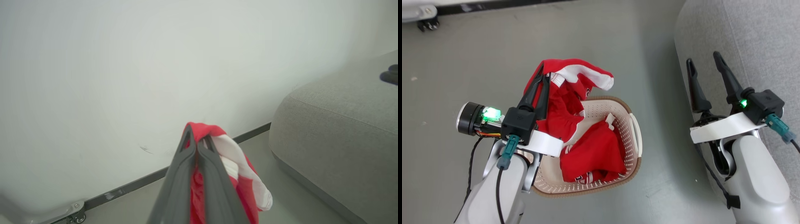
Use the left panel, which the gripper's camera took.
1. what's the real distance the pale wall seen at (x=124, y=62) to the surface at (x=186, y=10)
27 centimeters
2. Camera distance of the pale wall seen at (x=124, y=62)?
50 centimeters
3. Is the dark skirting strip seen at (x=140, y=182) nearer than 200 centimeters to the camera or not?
Yes
